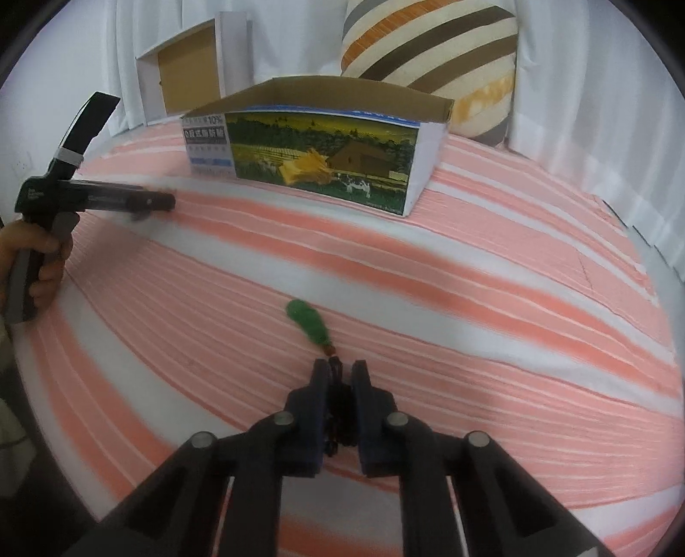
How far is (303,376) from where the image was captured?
0.12m

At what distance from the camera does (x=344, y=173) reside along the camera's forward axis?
0.685 feet

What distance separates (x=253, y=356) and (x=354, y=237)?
112mm

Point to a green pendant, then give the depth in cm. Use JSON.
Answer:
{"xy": [309, 323], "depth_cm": 14.1}

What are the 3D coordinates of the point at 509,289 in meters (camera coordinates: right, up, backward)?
(0.123, -0.007, -0.168)

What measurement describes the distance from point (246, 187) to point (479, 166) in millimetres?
332

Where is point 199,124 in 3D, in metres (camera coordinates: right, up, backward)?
(-0.153, 0.169, -0.221)

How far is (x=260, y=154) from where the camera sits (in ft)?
0.74

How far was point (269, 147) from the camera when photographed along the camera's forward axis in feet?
0.71

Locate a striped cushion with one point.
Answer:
(434, 54)

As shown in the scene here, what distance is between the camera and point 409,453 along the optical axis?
0.191 feet

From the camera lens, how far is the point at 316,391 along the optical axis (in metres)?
0.09

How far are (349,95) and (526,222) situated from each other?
0.29m

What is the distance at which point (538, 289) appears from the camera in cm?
17.0

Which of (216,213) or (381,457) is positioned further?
(216,213)

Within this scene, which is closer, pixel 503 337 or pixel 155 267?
pixel 503 337

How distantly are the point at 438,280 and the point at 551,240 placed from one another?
7.03 inches

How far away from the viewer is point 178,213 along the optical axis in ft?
0.72

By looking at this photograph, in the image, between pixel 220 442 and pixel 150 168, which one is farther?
pixel 150 168
